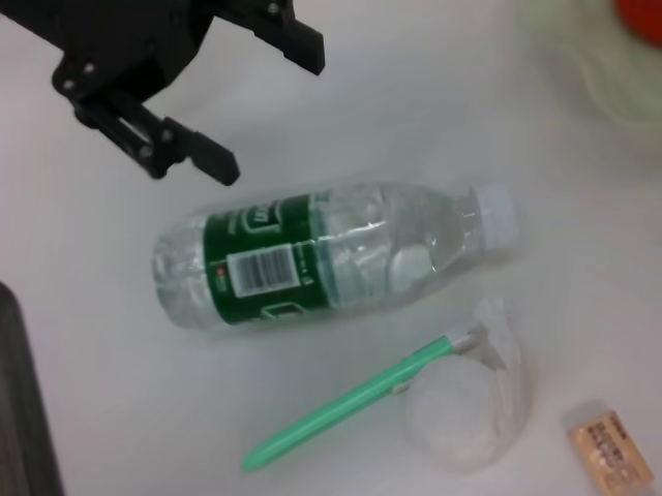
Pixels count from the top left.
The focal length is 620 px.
What's the camera's distance to the spot at (x=571, y=334)? (in m) 0.300 metres.
How far from the camera would you say the spot at (x=53, y=374) is? (in m) 0.350 metres.
Which sits closer to the camera, the spot at (x=93, y=106) or the spot at (x=359, y=226), in this frame? The spot at (x=93, y=106).
how far the spot at (x=571, y=334) from the spot at (x=420, y=135)
(in m) 0.139 metres.
Find the distance between the spot at (x=420, y=135) and the camera. (in m) 0.364 metres.
How far does the spot at (x=470, y=58) lie from the point of view of this shot? (in m) 0.381 metres.
